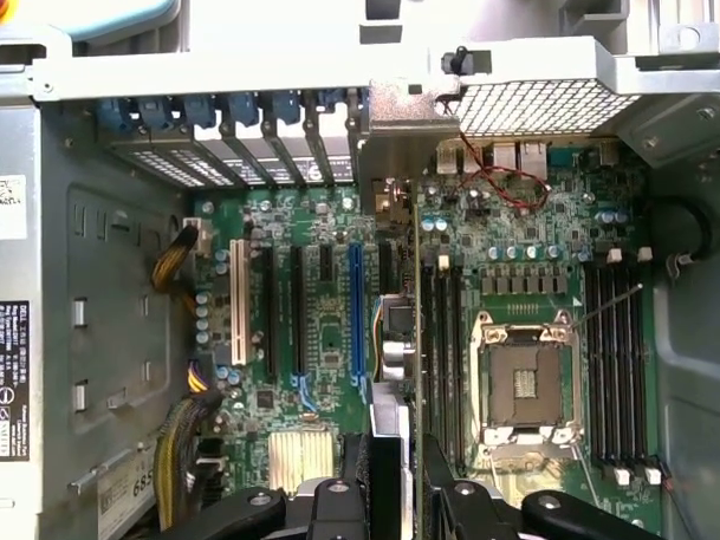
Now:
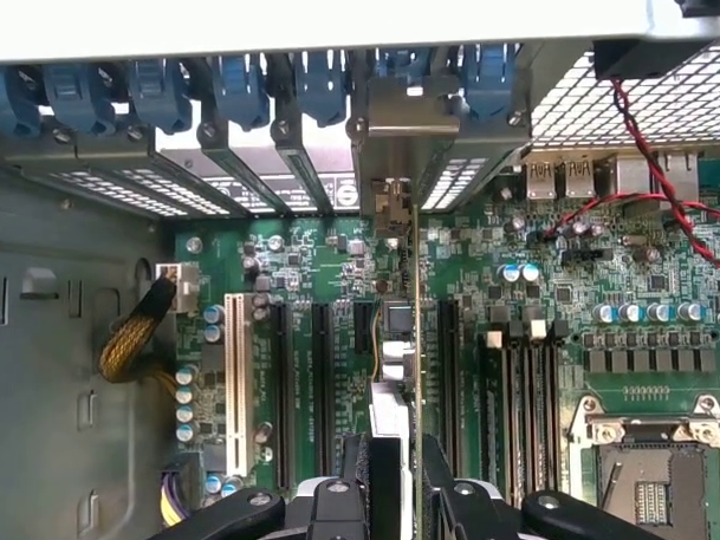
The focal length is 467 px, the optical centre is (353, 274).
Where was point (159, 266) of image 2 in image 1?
[185, 219]
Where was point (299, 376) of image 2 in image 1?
[282, 299]
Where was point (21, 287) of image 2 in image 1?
[112, 220]
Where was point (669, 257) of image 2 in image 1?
[539, 214]
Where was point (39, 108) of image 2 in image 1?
[131, 115]
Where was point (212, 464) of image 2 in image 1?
[221, 360]
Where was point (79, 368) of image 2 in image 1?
[139, 278]
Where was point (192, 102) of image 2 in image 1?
[216, 111]
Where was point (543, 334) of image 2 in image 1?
[446, 265]
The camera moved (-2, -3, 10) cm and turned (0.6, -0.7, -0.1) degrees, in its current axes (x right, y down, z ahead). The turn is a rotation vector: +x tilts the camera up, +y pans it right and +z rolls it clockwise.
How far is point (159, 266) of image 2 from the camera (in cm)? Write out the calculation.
Same point in image 1: (185, 219)
Lens distortion: small
Without the rotation = (185, 219) rotated by (-0.6, 0.7, 0.1) degrees = (192, 224)
Shift in y = 224 - 266 = -42 px
Pixels from centre = 224 - 274 = -50 px
Depth = (focal length · move down - pixels from centre · move ahead) / shift = (467 · (-3) - (-50) · 10) / (-42) = (-1401 - (-500)) / (-42) = -901 / (-42) = 21.5 cm
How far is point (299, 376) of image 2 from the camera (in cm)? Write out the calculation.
Same point in image 1: (282, 299)
Lens distortion: small
Without the rotation = (282, 299) rotated by (-0.6, 0.7, 0.1) degrees = (288, 304)
Shift in y = 304 - 376 = -72 px
Pixels from centre = 304 - 274 = 30 px
Depth = (focal length · move down - pixels from centre · move ahead) / shift = (467 · (-3) - 30 · 10) / (-72) = (-1401 - 300) / (-72) = -1701 / (-72) = 23.6 cm
